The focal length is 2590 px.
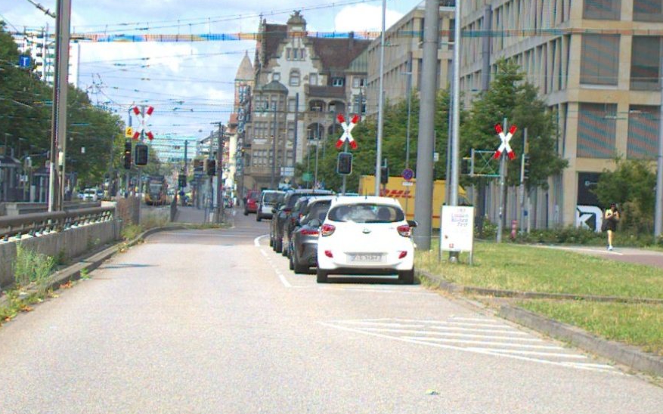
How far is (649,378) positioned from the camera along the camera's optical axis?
23135mm

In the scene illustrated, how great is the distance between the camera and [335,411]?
18900mm

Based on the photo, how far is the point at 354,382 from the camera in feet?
71.6

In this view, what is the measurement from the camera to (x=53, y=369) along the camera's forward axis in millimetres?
22561

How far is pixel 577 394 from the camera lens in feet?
69.4

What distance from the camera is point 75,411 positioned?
1837 cm

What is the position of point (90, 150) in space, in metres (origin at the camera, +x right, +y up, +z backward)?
(-4.64, 1.07, -49.65)

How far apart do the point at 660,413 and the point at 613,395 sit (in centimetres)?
169

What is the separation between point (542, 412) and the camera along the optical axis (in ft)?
63.3

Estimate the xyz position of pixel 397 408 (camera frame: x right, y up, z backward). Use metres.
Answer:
(0.49, -1.49, -19.34)

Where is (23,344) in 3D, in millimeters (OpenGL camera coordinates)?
(-3062, -1359, -25646)

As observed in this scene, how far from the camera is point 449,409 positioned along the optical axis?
19394mm

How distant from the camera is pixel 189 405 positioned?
19.1 meters
